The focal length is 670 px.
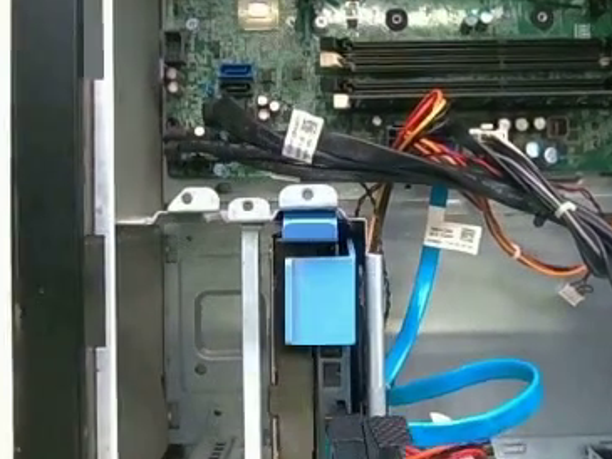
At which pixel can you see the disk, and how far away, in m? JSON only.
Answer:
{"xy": [321, 304], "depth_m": 0.199}

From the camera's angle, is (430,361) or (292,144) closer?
(292,144)

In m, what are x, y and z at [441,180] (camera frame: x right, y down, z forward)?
(0.056, -0.021, 0.274)

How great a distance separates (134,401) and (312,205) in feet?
0.475

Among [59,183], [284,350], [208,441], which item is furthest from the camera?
[208,441]

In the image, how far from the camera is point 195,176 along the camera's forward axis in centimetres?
34.3

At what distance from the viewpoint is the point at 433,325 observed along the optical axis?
1.167 feet

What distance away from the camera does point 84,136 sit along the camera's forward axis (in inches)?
7.34

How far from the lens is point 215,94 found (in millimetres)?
337

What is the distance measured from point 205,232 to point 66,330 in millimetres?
171

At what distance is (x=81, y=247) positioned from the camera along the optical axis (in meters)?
0.185

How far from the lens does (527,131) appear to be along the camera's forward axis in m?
0.330

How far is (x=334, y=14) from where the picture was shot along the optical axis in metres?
0.335

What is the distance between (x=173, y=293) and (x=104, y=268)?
6.58 inches

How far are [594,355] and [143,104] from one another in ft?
0.868

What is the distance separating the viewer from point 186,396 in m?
0.355

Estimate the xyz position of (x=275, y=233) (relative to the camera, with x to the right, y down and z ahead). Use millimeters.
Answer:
(-9, 1, 205)

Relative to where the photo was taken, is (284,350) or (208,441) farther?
(208,441)

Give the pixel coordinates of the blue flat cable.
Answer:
(482, 424)
